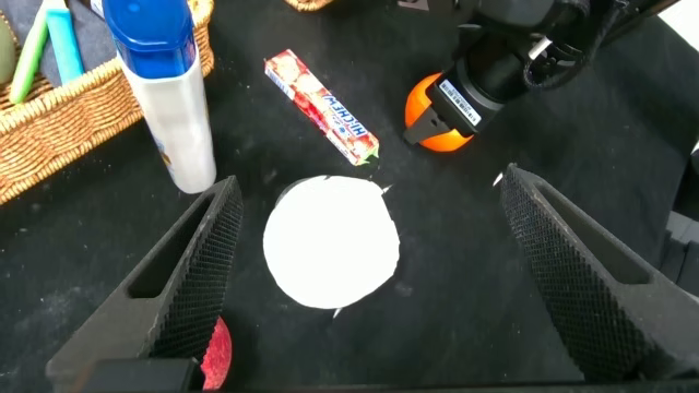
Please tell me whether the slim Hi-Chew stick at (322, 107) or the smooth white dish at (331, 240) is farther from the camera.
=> slim Hi-Chew stick
